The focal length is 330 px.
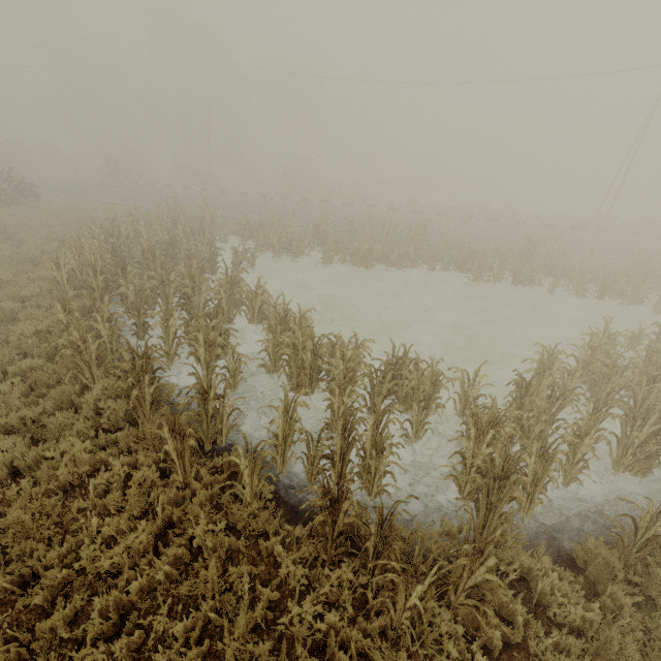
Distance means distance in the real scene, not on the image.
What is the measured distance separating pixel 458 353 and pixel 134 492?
9.55 meters

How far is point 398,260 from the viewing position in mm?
16625

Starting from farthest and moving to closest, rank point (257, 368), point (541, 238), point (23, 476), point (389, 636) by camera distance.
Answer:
point (541, 238), point (257, 368), point (23, 476), point (389, 636)

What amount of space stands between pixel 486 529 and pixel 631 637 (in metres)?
1.66

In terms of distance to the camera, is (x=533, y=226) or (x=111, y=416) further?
(x=533, y=226)

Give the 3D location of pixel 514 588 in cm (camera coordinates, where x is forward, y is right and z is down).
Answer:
(449, 251, 350)

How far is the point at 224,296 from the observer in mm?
9898

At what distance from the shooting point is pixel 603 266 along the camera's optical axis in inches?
633

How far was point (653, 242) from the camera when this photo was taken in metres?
26.5

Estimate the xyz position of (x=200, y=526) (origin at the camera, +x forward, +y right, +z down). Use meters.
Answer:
(4.43, -1.74, 2.62)

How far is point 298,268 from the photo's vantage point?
17766mm

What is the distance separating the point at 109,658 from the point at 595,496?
7.62 m

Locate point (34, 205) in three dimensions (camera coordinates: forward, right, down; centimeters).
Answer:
(2256, -2020, -857)

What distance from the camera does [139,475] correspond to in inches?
204

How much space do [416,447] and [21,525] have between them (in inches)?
261

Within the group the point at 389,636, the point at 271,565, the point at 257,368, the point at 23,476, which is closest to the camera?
the point at 389,636

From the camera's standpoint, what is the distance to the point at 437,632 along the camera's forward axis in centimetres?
369

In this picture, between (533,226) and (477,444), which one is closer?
(477,444)

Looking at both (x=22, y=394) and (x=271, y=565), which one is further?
(x=22, y=394)
